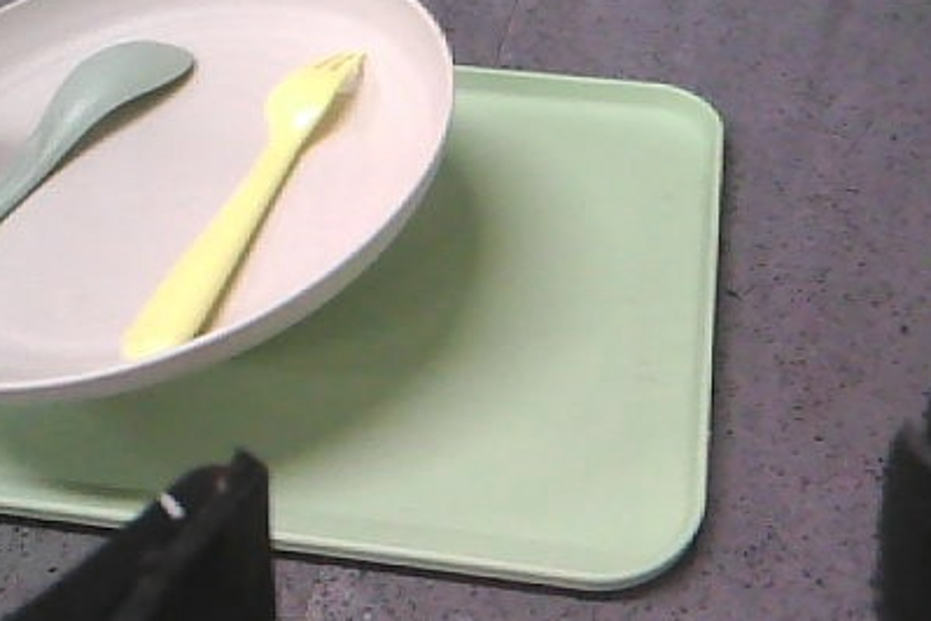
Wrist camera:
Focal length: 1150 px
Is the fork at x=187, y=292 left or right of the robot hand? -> left
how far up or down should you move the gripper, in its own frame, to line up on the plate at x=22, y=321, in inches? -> 4.1in down
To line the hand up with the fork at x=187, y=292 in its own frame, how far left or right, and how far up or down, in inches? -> 5.1in left, 3.8in down
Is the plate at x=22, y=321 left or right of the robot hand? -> left
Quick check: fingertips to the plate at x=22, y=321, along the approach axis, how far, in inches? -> 10.7in
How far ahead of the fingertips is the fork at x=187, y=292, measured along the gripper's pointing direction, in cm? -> 27.7cm
